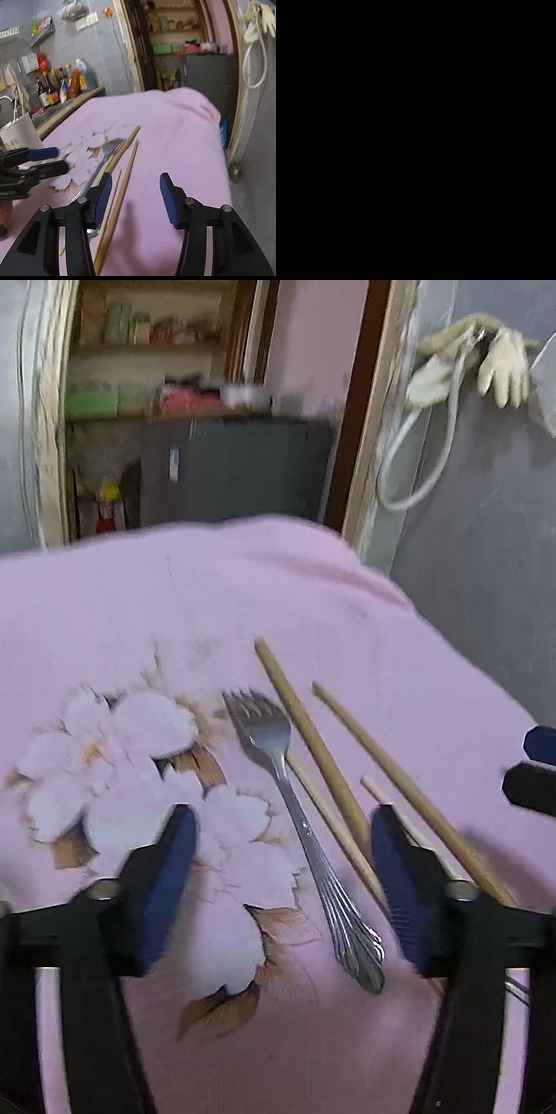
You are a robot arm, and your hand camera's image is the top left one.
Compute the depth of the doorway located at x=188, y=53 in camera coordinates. The camera is 91.9cm from the doorway located at x=188, y=53.
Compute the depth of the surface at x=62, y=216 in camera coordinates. The camera is 6.0cm from the surface at x=62, y=216.
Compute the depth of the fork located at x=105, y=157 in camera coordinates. The camera is 23.3cm from the fork located at x=105, y=157.
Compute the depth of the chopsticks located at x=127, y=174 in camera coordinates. The camera is 18.9cm from the chopsticks located at x=127, y=174.
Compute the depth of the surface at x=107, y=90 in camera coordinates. The camera is 84.5cm from the surface at x=107, y=90.
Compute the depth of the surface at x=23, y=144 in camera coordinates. The camera is 18.5cm from the surface at x=23, y=144.
